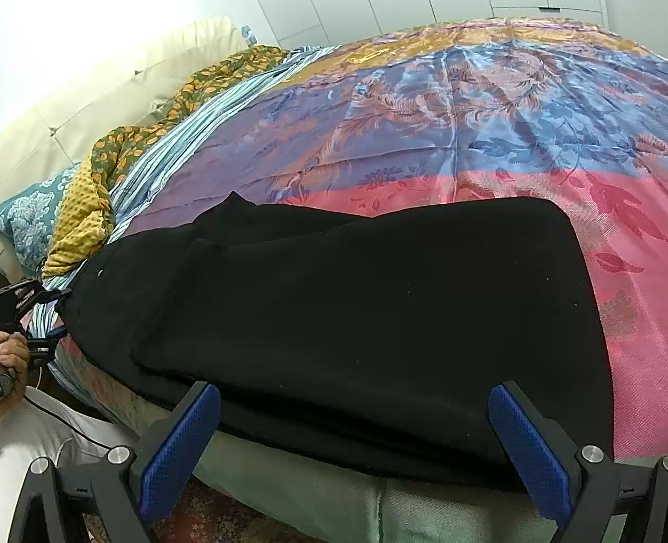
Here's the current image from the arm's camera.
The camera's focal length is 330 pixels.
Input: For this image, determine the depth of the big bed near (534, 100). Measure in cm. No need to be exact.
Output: About 33 cm
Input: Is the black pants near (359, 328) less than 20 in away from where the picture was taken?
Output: Yes
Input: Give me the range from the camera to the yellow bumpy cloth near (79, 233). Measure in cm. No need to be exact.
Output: About 58 cm
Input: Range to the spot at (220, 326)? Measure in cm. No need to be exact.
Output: About 21 cm
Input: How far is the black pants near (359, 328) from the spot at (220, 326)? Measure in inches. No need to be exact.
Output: About 4 in
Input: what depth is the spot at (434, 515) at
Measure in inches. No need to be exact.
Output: About 4 in
